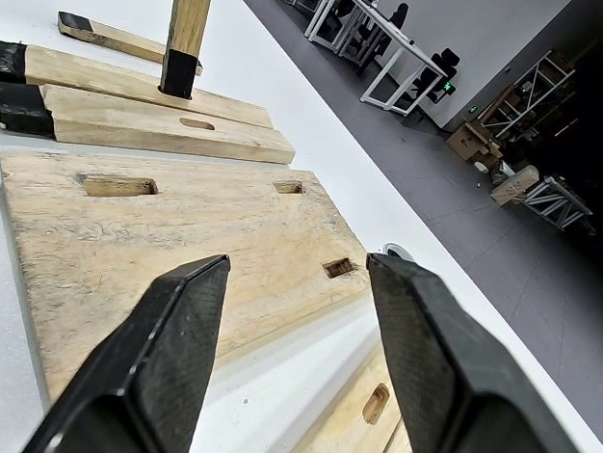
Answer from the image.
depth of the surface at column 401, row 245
approximately 0.365m
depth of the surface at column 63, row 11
approximately 0.294m
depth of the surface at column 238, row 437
approximately 0.143m
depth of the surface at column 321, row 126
approximately 0.466m
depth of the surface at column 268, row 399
approximately 0.162m
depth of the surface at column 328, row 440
approximately 0.145m
